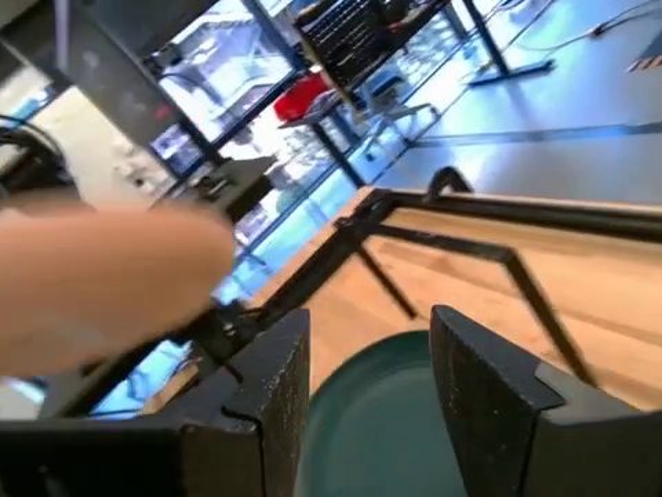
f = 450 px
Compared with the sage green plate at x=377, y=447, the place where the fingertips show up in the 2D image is higher.
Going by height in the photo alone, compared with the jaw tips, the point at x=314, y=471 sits lower.
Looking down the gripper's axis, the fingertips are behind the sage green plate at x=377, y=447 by 7.2 inches.
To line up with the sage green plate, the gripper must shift right.
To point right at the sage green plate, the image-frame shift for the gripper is down.
